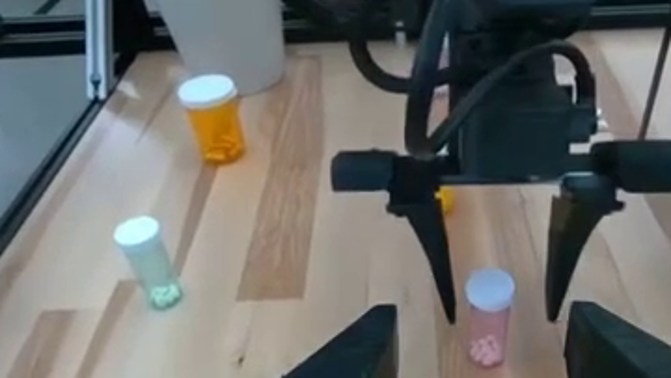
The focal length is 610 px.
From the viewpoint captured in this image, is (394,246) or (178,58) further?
(178,58)

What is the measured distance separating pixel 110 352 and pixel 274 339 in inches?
4.04

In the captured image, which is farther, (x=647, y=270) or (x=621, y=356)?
(x=647, y=270)

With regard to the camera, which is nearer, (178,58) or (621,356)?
(621,356)

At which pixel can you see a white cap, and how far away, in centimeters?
[489, 287], 31.8 centimeters

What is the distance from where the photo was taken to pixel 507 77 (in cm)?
28.0

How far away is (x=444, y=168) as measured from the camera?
0.315 m

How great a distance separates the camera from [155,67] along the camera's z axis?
726mm

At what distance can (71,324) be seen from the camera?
0.422 meters

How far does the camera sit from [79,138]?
615 millimetres

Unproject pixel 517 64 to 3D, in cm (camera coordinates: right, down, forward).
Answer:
(8.6, -5.9, 27.9)

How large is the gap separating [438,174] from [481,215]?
15.7 cm

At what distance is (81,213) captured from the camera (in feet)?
1.704

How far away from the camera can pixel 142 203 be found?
51.9cm

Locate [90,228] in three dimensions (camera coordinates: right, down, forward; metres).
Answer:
(-0.188, 0.032, 0.502)

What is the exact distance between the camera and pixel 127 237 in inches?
15.37

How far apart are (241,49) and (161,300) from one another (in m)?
0.286

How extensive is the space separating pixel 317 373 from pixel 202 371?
321mm
